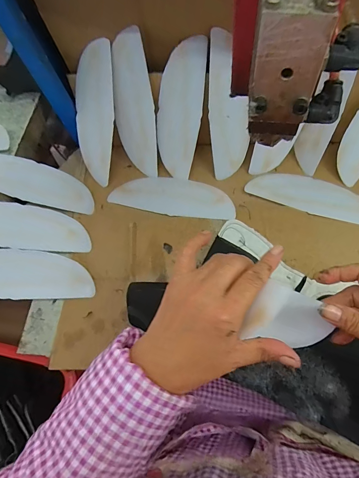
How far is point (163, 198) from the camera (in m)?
0.521
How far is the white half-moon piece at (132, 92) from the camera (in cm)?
50.2
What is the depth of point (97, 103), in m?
0.499
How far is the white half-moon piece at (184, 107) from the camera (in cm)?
50.0
